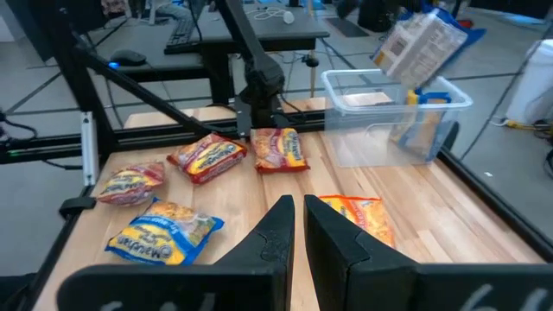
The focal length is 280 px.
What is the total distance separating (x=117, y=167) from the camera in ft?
1.983

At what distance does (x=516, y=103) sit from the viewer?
89.06 inches

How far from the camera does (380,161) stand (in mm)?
583

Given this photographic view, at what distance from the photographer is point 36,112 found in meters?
2.622

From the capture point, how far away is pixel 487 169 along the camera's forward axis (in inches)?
73.19

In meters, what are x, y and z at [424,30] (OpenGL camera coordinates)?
(0.226, 0.189, -0.418)

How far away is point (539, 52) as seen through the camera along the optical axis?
2061 mm

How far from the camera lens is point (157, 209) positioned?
17.77 inches

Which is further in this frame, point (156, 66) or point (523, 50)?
point (523, 50)

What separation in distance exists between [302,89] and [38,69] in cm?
343.4

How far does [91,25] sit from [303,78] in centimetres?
303.3

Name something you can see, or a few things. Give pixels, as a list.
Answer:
- orange packet (356, 218)

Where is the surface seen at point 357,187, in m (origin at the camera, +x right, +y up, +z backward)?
(0.162, -0.060, -0.545)

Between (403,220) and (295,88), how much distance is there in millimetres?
2521

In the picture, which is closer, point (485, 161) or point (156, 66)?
point (156, 66)

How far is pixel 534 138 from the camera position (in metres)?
2.136

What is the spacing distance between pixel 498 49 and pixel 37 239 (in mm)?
5211

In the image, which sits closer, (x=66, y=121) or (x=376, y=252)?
(x=376, y=252)
